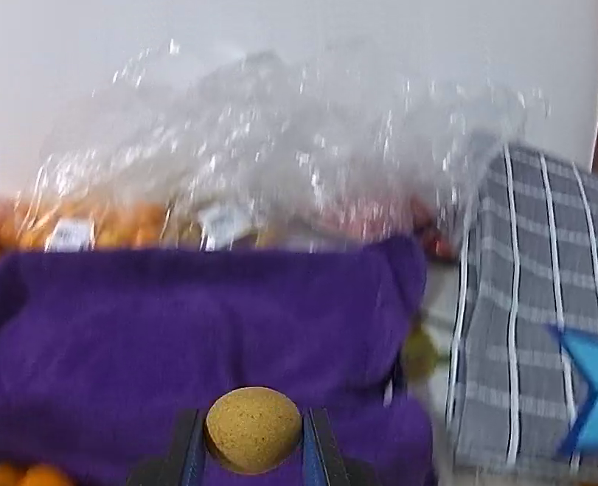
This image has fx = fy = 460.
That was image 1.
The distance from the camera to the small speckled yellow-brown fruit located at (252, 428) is 10.6 centimeters.
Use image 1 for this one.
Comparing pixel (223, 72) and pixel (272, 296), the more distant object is pixel (223, 72).
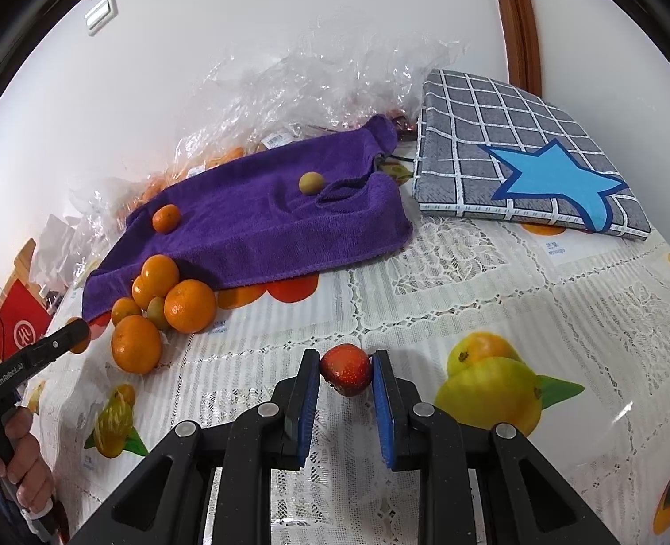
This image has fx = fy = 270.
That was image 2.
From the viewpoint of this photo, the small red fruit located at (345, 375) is 10.6 centimeters away.
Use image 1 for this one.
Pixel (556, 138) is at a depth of 51.7 centimeters.
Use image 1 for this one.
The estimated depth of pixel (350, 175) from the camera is 39.4 centimeters.
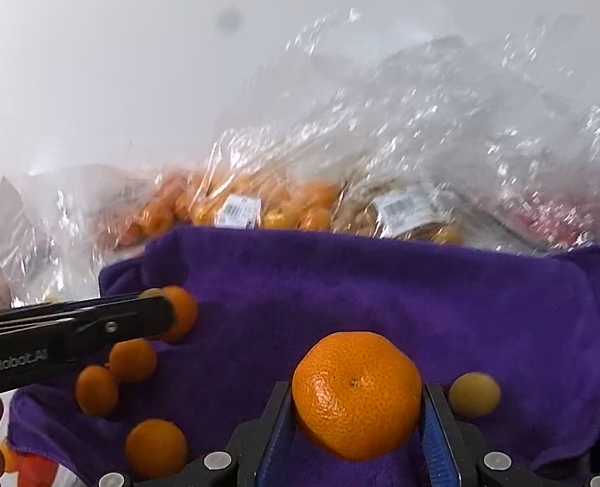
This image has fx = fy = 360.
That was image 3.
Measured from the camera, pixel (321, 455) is 15.3 centimeters away.
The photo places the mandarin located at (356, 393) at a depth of 9.5 centimeters.
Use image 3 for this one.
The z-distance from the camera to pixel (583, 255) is 18.2 centimeters.
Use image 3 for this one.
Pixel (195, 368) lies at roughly 21.9 centimeters from the camera.
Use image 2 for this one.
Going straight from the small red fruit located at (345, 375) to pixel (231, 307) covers 11.5 centimeters.
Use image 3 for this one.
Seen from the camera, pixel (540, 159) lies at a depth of 22.8 centimeters.
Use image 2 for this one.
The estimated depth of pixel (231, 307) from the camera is 18.8 centimeters.
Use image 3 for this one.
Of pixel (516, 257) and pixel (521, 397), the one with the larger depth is pixel (516, 257).
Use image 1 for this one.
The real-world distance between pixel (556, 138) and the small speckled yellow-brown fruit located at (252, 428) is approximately 57.2 centimeters.
